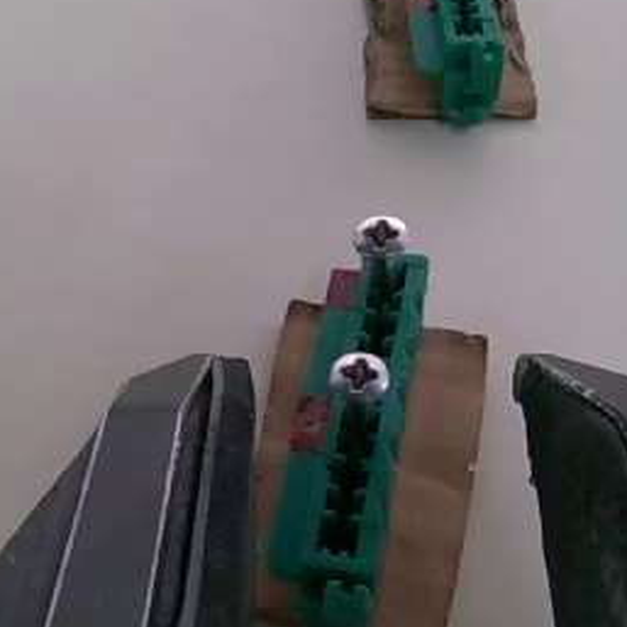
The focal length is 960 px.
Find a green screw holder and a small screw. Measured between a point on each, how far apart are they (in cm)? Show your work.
Green screw holder: at (333, 513), depth ≈ 10.2 cm
Small screw: at (359, 376), depth ≈ 10.7 cm
Difference across the image ≈ 1.5 cm
Depth difference = 10.7 - 10.2 = 0.5 cm
Distance = sqrt(difference across the image^2 + depth difference^2) = sqrt(1.5^2 + 0.5^2) = 1.6 cm
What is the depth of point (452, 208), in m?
0.144
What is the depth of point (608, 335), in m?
0.129
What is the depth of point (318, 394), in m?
0.112
